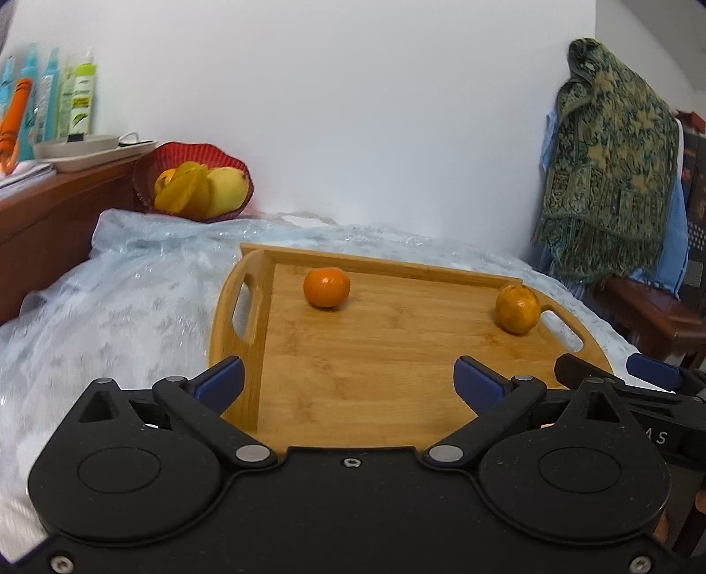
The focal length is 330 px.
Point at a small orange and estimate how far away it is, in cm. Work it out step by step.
Pixel: (327, 285)
Endpoints: (303, 287), (350, 287)
Span in the image = 350 - 303 = 47 px
Physical span ~ 4.1 cm
Distance from the camera = focal length * physical span / span in the image = 330 * 4.1 / 47 = 28.8 cm
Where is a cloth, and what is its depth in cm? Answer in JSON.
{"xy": [601, 224], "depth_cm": 66.1}
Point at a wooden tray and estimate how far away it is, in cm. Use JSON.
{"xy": [361, 373], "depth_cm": 23.2}
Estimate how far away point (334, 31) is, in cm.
53.2
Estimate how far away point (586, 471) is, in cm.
4.4
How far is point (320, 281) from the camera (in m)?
0.28
